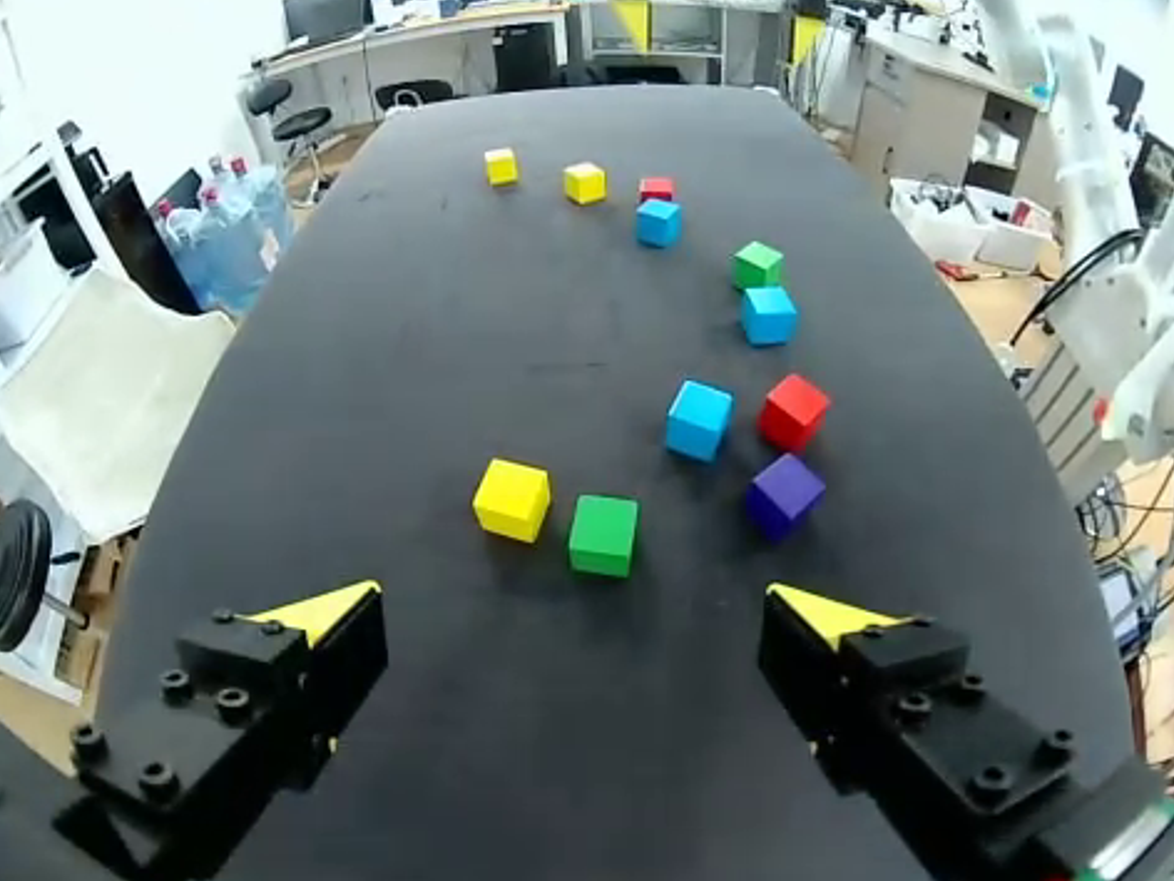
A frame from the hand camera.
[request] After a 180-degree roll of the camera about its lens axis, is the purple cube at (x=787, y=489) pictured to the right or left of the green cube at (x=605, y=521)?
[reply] left
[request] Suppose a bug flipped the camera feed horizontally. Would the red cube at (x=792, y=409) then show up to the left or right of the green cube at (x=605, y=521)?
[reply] left
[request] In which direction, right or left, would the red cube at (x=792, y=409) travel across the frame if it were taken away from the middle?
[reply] right
